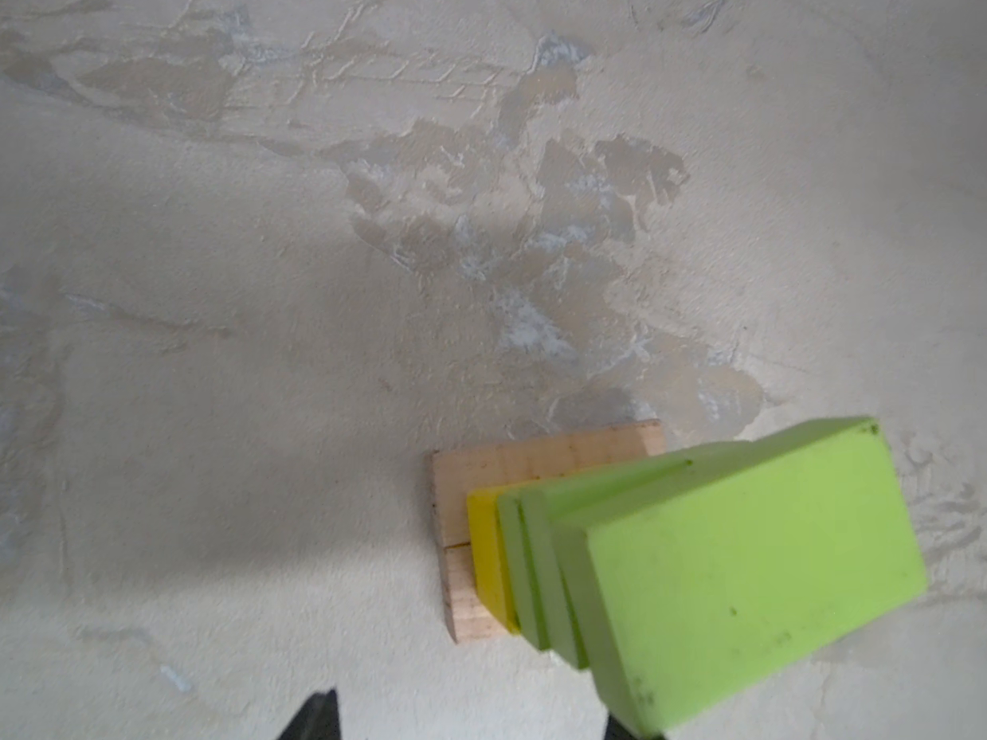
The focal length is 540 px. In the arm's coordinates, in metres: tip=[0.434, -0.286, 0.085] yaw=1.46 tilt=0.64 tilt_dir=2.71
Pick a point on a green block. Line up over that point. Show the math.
Green block: at (734, 563)
Going straight down, the gripper lands at: (416, 584)
Error right in the picture: about 0.039 m
Error up in the picture: about 0.020 m
Picture right, in the arm's axes = (cos(yaw), sin(yaw)) = (cos(1.46), sin(1.46)) = (0.111, 0.994)
Picture up, in the arm's axes = (-sin(yaw), cos(yaw)) = (-0.994, 0.111)
Move = error right * picture right + error up * picture up = 0.039 * (0.111, 0.994) + 0.020 * (-0.994, 0.111) = (-0.016, 0.041) m
Goal = tip + move = (0.434, -0.286) + (-0.016, 0.041) = (0.418, -0.245) m
Distance to move = sqrt((-0.016)^2 + 0.041^2) = 0.044 m
Lined up before the move (within 0.02 m)? 0.044 >= 0.02, so no
